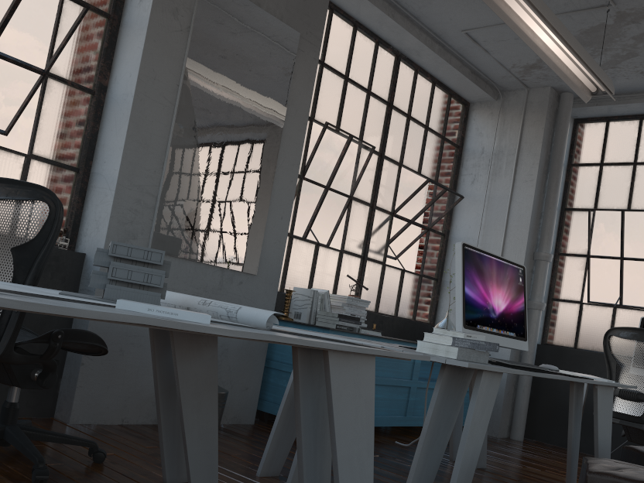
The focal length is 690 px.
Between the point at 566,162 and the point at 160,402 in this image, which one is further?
the point at 566,162

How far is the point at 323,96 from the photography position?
5.37 m

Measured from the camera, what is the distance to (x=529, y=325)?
628 cm

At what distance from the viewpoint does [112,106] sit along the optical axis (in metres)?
3.86

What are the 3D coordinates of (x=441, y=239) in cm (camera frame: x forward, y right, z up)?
(678, 118, 2)

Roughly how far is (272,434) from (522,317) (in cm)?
152

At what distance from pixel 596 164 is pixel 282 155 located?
3590 mm

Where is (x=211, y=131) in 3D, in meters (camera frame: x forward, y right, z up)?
(4.12, -0.66, 0.65)

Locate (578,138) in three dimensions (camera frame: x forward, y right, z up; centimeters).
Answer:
(688, 255, 102)

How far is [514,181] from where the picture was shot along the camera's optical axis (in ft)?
21.3

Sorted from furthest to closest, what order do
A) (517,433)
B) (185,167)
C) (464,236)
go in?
(464,236) → (517,433) → (185,167)

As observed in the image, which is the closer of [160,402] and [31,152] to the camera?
[160,402]

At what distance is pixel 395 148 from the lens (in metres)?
6.12

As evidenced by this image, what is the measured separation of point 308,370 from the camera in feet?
7.03

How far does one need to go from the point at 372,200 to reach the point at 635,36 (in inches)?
92.7

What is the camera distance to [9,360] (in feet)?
8.05

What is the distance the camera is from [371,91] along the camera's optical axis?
5.82 m

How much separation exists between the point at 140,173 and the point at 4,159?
2.25 ft

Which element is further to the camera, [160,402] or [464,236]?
[464,236]

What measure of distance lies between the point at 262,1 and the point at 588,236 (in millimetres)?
3879

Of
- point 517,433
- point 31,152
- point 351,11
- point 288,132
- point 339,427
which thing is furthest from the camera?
point 517,433

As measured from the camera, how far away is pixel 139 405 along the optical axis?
3.85 meters

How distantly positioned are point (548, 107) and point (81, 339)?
16.7ft
